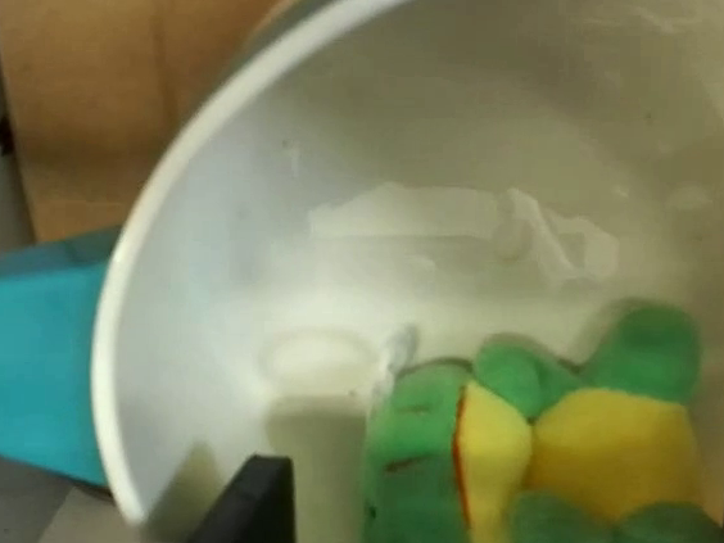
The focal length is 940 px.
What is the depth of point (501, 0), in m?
0.141
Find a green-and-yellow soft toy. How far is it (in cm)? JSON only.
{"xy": [559, 460], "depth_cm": 16.1}
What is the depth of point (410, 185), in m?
0.161
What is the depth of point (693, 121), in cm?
15.0
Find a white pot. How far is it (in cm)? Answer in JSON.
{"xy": [687, 104], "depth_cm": 14.9}
